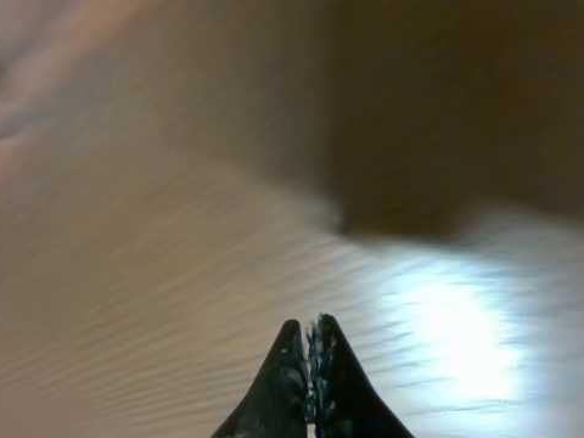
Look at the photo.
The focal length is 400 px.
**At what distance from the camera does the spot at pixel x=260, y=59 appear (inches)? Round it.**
5 inches

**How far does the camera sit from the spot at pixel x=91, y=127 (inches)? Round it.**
6 inches

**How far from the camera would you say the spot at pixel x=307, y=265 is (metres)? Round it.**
0.13 metres

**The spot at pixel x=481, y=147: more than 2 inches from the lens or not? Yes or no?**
yes

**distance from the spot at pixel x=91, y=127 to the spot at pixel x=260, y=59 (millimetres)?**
78 millimetres

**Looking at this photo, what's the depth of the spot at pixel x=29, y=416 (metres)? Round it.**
0.25 metres

